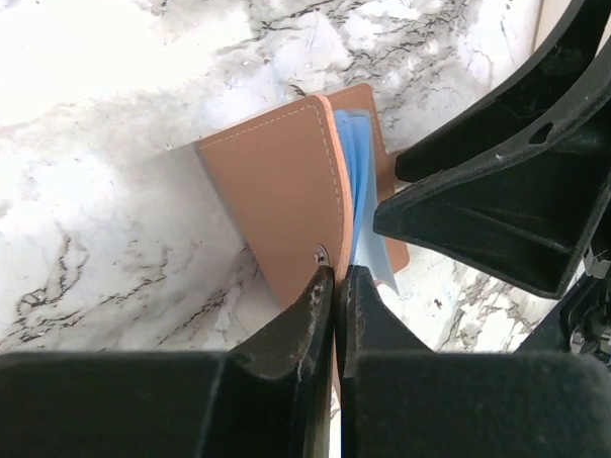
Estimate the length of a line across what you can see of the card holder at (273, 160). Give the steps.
Physical size ≈ 5.2 cm
Edge pixels: (279, 108), (347, 267)
Size in pixels = √((347 - 279)² + (267 - 108)²) = 173 px
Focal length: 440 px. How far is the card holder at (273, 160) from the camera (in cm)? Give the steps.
Depth = focal length × physical size / size in pixels = 440 × 5.2 / 173 = 13.2 cm
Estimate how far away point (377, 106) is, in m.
0.233
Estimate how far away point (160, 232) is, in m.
0.165
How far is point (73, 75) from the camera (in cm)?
14.1
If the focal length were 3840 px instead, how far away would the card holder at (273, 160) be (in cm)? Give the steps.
Depth = focal length × physical size / size in pixels = 3840 × 5.2 / 173 = 115.4 cm
